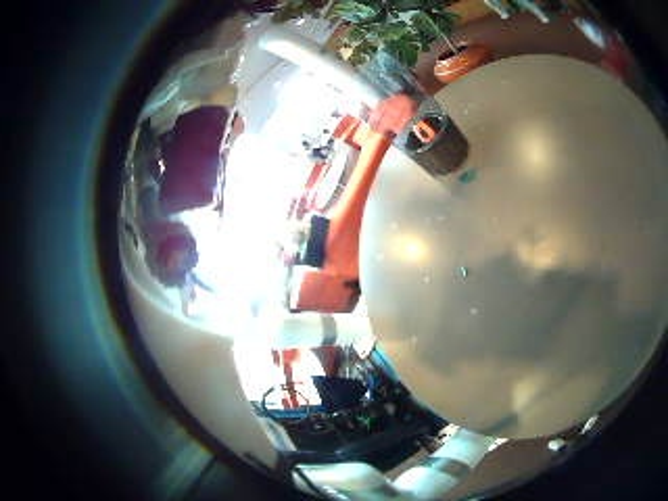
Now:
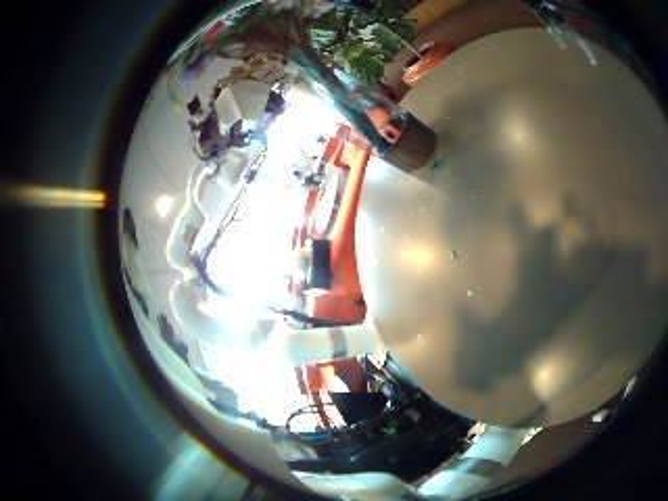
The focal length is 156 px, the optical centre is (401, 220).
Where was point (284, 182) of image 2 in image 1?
[290, 150]
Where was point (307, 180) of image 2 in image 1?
[314, 152]
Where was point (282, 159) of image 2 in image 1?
[293, 126]
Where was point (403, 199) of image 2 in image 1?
[421, 201]
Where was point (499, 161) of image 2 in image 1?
[528, 191]
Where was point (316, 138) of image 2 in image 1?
[331, 112]
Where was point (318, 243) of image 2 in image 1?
[316, 219]
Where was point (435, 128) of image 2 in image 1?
[468, 136]
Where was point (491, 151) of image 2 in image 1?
[522, 178]
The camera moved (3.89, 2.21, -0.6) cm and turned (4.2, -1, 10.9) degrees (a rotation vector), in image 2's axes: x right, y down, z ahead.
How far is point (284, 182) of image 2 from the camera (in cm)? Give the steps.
Match in image 1: (290, 150)
Lens distortion: too large to triangulate
Depth by eye ~ 400.4 cm
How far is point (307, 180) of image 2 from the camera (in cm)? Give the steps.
Match in image 1: (314, 152)
Lens distortion: too large to triangulate
Depth by eye ~ 438.8 cm
